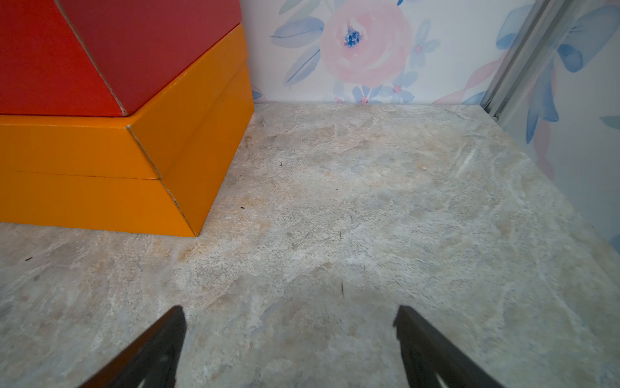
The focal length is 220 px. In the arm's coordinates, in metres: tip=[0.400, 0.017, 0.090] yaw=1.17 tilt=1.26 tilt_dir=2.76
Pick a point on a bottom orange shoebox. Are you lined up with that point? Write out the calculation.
Bottom orange shoebox: at (123, 174)
Spot straight below the gripper: (302, 359)
Offset right in the image: about -0.125 m
Offset up in the image: about 0.086 m
Image right, in the arm's axes = (cos(yaw), sin(yaw)) = (cos(1.17), sin(1.17)) = (0.390, 0.921)
Image up, in the arm's axes = (-sin(yaw), cos(yaw)) = (-0.921, 0.390)
Move = offset right * image right + offset up * image up = -0.125 * (0.390, 0.921) + 0.086 * (-0.921, 0.390) = (-0.128, -0.082) m
Target = tip + move = (0.400, 0.017) + (-0.128, -0.082) = (0.272, -0.065) m
Distance to move = sqrt((-0.128)^2 + (-0.082)^2) = 0.152 m
Lined up (within 0.02 m)? 0.152 >= 0.02, so no
